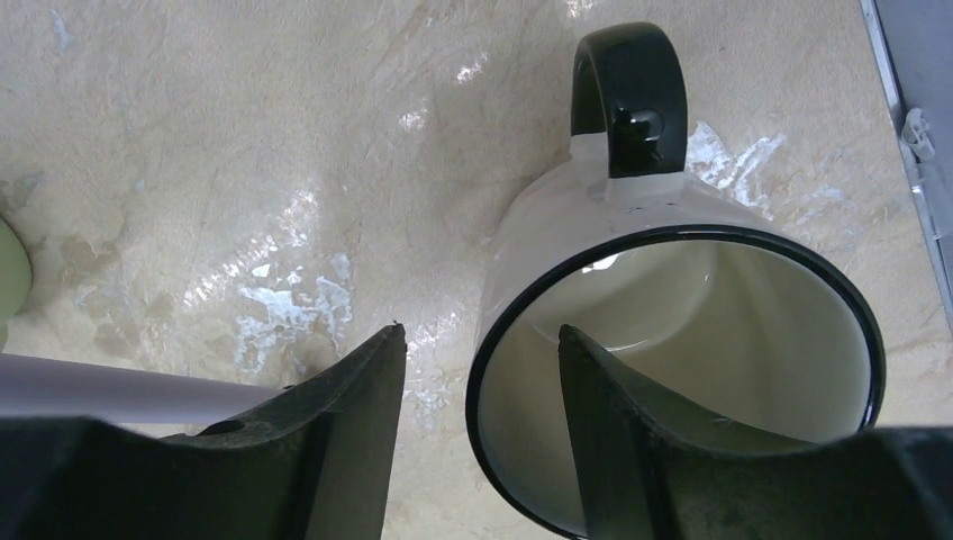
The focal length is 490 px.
In the image, the sideways direction away from the handle @ column 629, row 106 for the gripper is left.
Pushing the mug @ column 733, row 278 to the handle @ column 629, row 106 moves it, in depth from the camera, closer
Considering only the image's vertical axis, the way the handle @ column 629, row 106 lies from the mug @ column 733, row 278 is up.
To line the mug @ column 733, row 278 up with the gripper, the robot's other arm would have to move it in this image to the left.
